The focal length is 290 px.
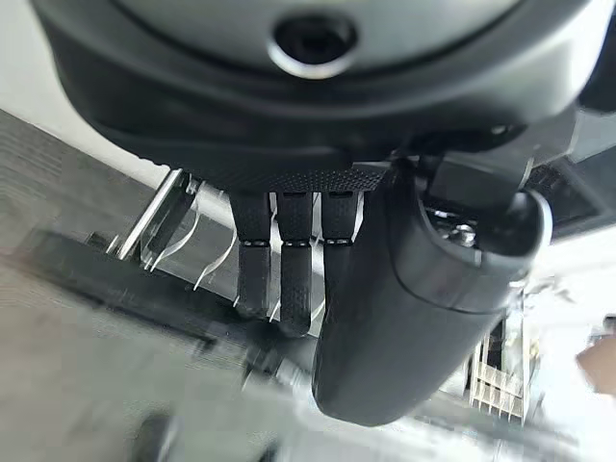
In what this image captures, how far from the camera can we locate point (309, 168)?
0.070 m

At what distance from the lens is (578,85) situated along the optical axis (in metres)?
0.046

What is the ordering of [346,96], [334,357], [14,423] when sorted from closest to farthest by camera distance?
[346,96]
[334,357]
[14,423]

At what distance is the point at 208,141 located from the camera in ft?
0.184

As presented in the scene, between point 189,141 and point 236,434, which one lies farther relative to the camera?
point 236,434

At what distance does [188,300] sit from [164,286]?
0.018 meters

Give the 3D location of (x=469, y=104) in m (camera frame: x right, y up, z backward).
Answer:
(0.023, 0.022, -0.046)

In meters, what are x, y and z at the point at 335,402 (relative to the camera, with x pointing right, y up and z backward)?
(0.004, -0.049, -0.088)

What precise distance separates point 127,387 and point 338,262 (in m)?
0.647

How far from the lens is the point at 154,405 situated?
0.586 m

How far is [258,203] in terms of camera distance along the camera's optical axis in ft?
0.411

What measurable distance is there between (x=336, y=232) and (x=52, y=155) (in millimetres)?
741

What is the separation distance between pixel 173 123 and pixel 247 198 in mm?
68

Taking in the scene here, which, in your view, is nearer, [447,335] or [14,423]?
[447,335]

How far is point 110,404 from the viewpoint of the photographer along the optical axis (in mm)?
555

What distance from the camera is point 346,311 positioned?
7.1 centimetres

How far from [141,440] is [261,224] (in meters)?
0.663

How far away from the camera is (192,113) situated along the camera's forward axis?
0.164ft

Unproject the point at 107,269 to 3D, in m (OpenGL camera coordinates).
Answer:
(-0.137, -0.017, -0.187)

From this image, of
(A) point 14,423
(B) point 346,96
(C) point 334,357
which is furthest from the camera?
(A) point 14,423

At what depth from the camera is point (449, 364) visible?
6.8 centimetres

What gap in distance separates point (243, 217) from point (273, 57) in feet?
0.302

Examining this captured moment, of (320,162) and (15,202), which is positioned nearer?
(320,162)
